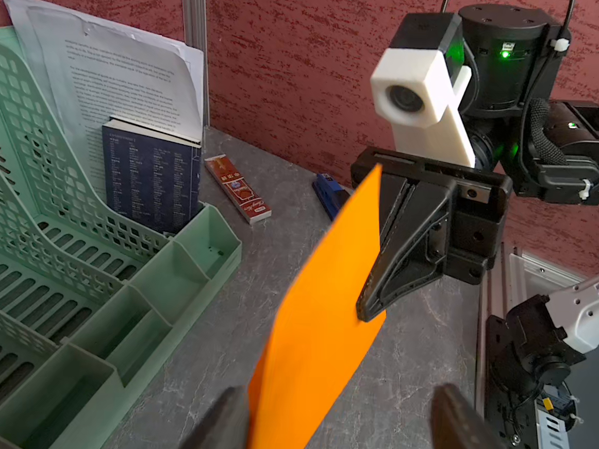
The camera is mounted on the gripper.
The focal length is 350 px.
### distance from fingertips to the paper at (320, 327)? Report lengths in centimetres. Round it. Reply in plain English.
The gap is 5 centimetres.

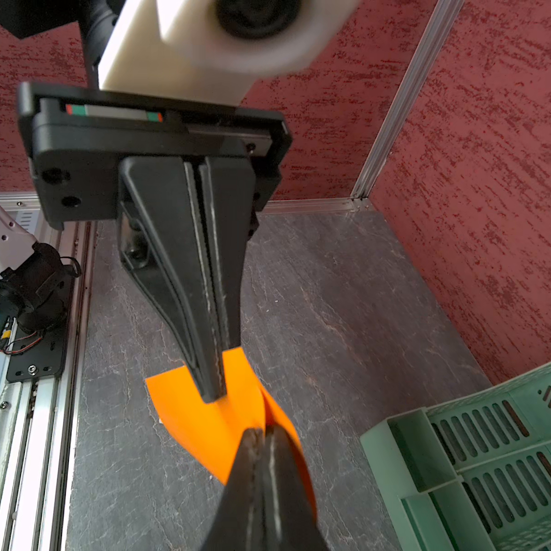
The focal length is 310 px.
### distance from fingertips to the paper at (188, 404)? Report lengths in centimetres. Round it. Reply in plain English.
The gap is 4 centimetres.

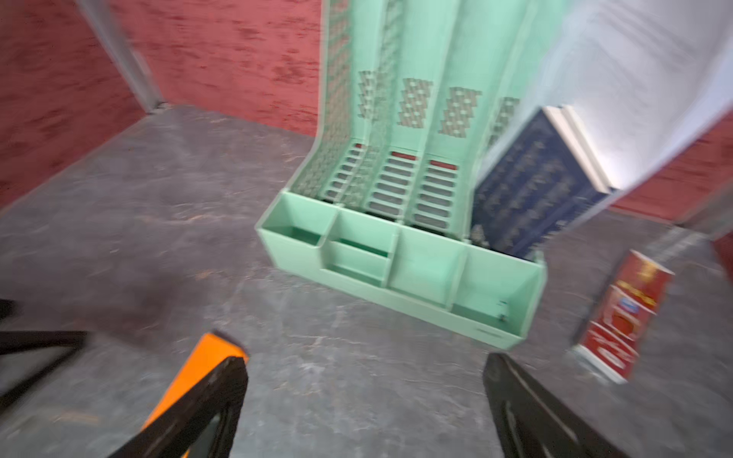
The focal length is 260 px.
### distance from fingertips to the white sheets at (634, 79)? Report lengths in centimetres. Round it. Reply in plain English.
The gap is 31 centimetres.

